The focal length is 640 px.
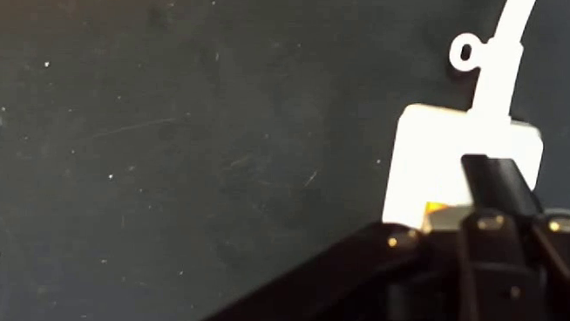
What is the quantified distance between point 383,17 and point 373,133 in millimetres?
47

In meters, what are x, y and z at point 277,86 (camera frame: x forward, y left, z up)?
(0.269, 0.003, 0.031)

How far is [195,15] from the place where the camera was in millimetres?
274

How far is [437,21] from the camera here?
244 mm

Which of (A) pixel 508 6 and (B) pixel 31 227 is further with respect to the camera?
(B) pixel 31 227

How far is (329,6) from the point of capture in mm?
256

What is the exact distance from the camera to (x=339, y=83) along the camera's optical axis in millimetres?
261

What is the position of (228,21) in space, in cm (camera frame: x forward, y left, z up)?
(27.0, 2.3, 5.8)

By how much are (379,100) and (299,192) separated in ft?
0.173

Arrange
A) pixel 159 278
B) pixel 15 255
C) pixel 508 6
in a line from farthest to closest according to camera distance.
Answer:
pixel 15 255
pixel 159 278
pixel 508 6

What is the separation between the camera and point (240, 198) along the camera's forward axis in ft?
0.931

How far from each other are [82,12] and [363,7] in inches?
4.88

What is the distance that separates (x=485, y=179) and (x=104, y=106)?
196mm

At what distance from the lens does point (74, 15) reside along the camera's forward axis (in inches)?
11.44

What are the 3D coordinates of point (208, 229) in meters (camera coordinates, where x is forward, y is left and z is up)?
(0.291, 0.033, -0.030)

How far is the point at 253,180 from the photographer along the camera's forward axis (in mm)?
280

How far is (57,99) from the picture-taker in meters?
0.301

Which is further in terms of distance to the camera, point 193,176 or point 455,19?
point 193,176

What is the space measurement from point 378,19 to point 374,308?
6.36 inches

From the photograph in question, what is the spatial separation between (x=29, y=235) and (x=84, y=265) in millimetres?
30

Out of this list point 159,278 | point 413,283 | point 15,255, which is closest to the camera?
point 413,283

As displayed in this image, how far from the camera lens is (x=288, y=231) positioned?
28.0cm

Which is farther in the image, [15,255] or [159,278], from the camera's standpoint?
[15,255]
